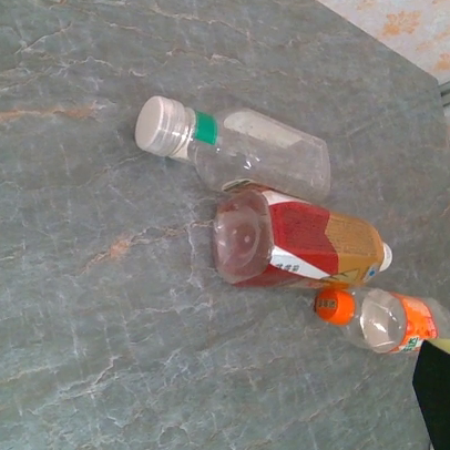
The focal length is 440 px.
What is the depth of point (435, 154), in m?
0.63
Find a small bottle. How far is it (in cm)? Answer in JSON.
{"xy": [274, 238], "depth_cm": 29.8}
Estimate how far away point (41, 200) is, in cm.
27.7
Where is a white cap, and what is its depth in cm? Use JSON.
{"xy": [166, 122], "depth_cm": 29.4}
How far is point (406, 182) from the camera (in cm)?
56.3
